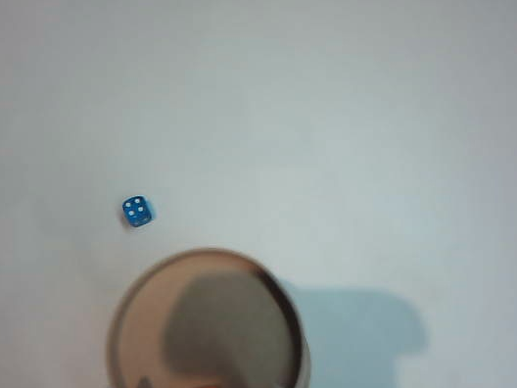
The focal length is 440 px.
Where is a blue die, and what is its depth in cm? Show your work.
Position in the image: (137, 213)
Endpoints: (130, 197), (143, 225)
Size in the image = sqrt((143 - 130)^2 + (225 - 197)^2) = 31 px
Real size: about 1.5 cm
Distance from the camera = focal length * real size / size in the image = 440 * 1.5 / 31 = 21.3 cm
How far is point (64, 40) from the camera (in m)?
0.28
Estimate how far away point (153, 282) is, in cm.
13.0
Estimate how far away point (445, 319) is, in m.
0.21
